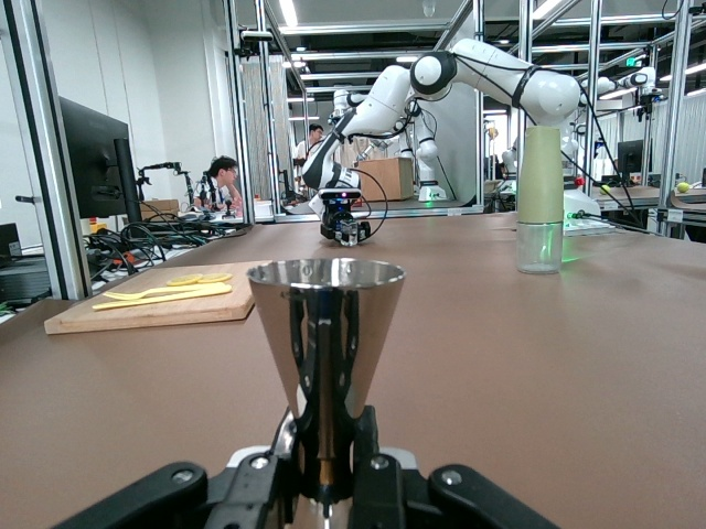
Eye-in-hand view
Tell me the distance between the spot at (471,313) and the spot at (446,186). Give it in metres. 2.796 metres
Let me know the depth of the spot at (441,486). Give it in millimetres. 106 millimetres
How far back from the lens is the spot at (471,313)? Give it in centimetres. 51.5 centimetres
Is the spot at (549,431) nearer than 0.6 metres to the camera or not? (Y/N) Y
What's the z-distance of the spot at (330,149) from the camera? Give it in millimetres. 1178 millimetres
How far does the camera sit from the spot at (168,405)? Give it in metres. 0.330 metres
